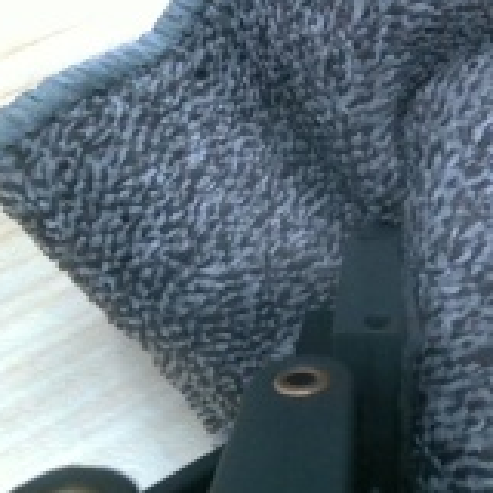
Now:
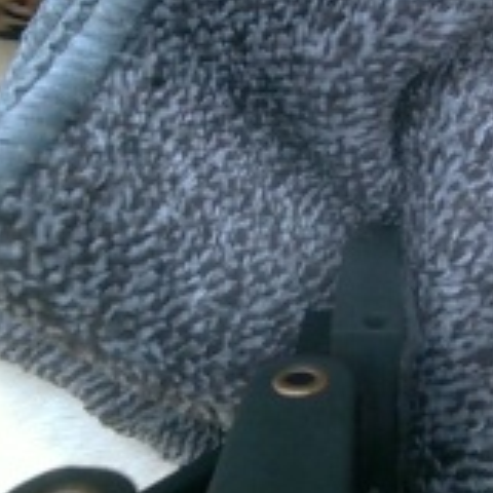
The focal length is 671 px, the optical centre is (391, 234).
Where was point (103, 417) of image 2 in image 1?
out of view
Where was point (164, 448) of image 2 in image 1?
out of view
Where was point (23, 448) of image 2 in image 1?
out of view
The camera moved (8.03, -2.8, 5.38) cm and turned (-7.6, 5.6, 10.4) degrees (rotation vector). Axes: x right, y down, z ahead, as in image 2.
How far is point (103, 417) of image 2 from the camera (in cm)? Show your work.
Same point in image 1: out of view, so can't triangulate
Depth ≈ 9.6 cm
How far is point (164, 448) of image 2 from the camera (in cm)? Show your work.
Same point in image 1: out of view, so can't triangulate
Depth ≈ 9.3 cm
